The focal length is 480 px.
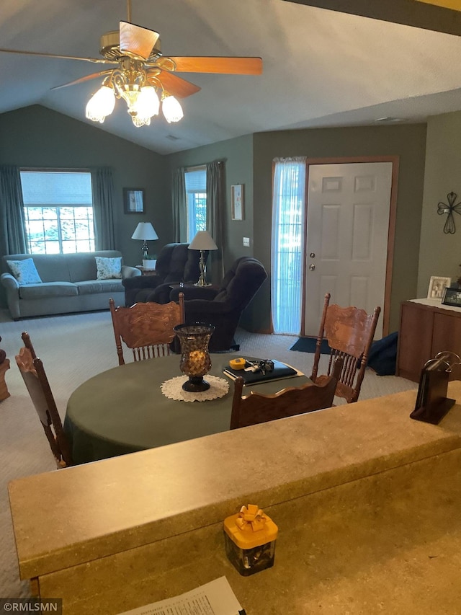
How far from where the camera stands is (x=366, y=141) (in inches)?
204

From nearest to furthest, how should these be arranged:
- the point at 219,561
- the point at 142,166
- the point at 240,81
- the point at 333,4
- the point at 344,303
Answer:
the point at 219,561, the point at 333,4, the point at 240,81, the point at 344,303, the point at 142,166

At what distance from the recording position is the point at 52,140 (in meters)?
7.46

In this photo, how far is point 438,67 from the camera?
323cm

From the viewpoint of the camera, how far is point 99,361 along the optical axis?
5.01m

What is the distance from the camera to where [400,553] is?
1.06 meters

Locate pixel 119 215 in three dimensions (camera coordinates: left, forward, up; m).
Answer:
(1.86, 8.13, 1.54)

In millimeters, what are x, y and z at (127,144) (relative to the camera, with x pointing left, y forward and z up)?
(1709, 7977, 2691)

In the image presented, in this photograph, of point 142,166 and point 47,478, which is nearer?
point 47,478

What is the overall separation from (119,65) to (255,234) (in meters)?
3.55

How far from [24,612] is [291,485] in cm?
140

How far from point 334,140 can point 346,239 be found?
109 centimetres

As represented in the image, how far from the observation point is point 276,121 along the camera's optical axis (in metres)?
5.10

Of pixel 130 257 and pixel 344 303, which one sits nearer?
pixel 344 303

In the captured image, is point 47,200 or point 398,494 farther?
point 47,200

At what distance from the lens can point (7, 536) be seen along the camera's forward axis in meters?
2.32

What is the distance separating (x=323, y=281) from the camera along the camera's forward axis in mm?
5637

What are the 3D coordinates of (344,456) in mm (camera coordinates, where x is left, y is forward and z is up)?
(-275, 1162, -359)

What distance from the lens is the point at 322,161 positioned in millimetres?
5379

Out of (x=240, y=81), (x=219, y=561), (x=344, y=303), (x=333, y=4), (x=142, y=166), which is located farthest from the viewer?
(x=142, y=166)

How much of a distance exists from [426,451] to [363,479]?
0.21 meters

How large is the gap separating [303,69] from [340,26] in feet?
2.58

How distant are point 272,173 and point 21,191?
4000 mm
